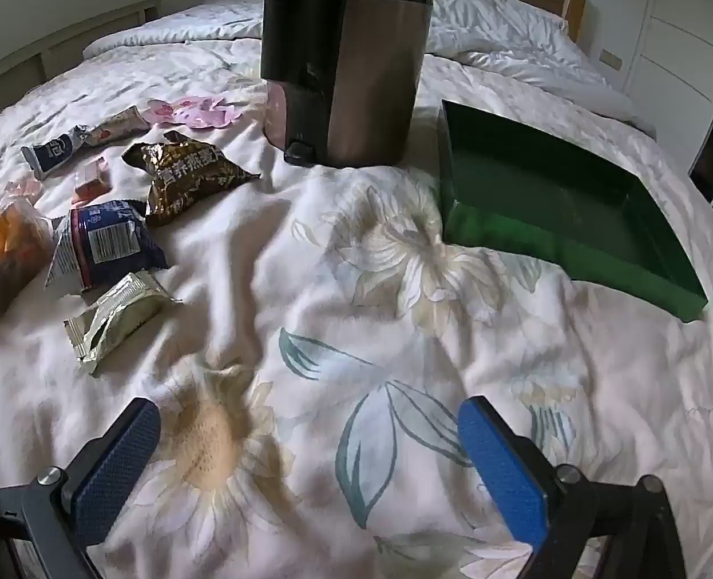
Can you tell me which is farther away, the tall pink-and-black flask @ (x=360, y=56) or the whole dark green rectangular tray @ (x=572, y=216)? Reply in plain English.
The whole dark green rectangular tray is the more distant one.
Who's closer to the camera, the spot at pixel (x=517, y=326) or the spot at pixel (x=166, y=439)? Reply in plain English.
Looks like the spot at pixel (x=166, y=439).
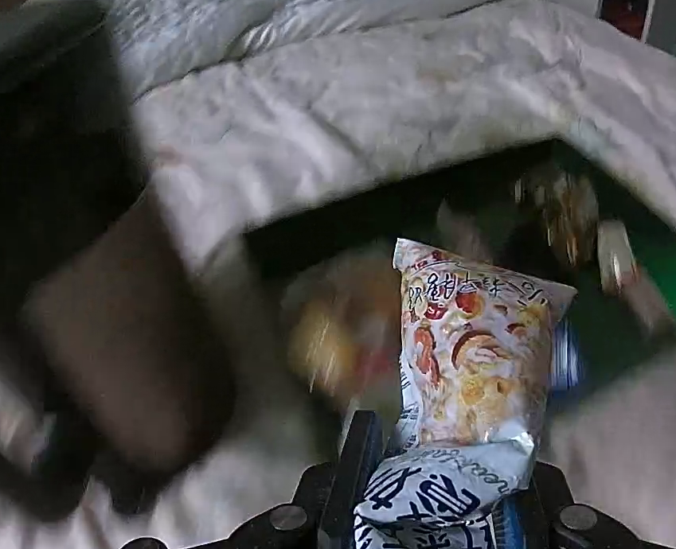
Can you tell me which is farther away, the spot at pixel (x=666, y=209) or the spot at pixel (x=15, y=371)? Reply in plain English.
The spot at pixel (x=666, y=209) is the more distant one.
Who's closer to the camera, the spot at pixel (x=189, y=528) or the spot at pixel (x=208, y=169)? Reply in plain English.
Looks like the spot at pixel (x=189, y=528).
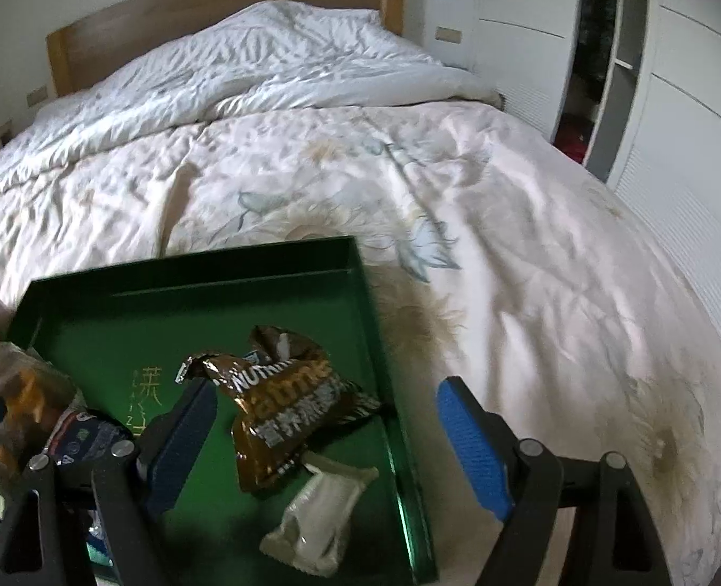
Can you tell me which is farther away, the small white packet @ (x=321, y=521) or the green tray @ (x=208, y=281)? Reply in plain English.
The green tray is the more distant one.
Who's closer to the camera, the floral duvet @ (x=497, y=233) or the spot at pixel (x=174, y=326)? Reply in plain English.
Looks like the spot at pixel (x=174, y=326).
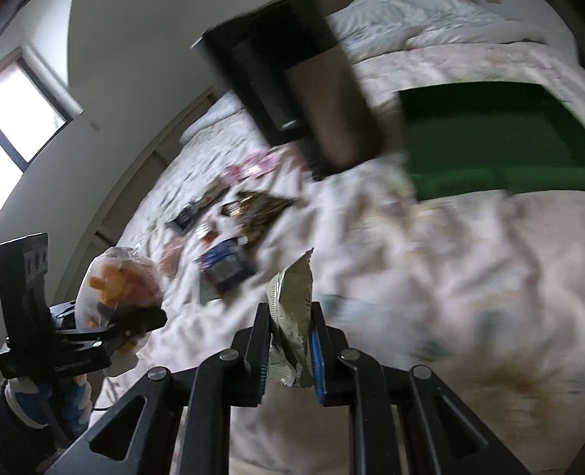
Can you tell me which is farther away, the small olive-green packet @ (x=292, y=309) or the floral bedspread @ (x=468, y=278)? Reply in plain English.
The floral bedspread is the more distant one.
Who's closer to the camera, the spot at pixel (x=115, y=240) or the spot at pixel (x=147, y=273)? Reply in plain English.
Looks like the spot at pixel (x=147, y=273).
